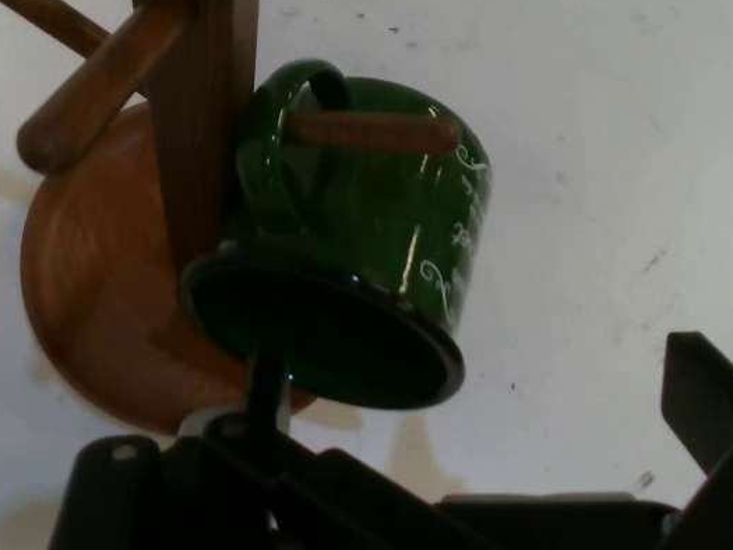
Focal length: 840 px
Prompt: Roughly how long would you say the green mug at column 339, row 267 is, in centimetres? Number only.
Response: 11.0

Prompt: What does the green mug at column 339, row 267 measure across, in centimetres? Number only.
Response: 7.4

Prompt: How much distance separates the camera from the green mug at column 339, row 267, in centimetres? Number only.
Response: 22.7

